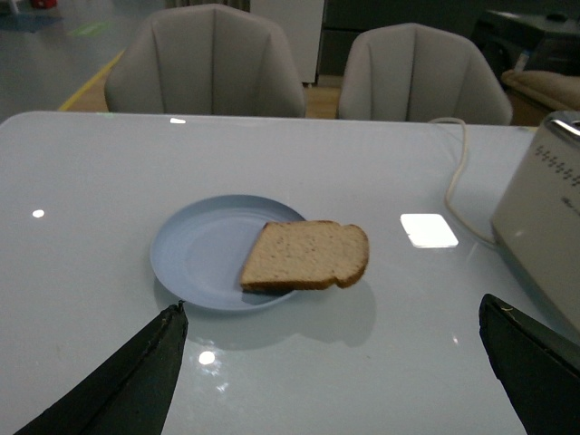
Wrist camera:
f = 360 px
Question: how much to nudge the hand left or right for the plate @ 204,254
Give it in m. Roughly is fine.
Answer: Left by 0.11 metres.

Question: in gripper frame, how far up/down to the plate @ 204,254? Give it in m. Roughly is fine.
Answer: Down by 0.19 metres.

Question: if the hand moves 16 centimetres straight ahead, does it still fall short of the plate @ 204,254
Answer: Yep.

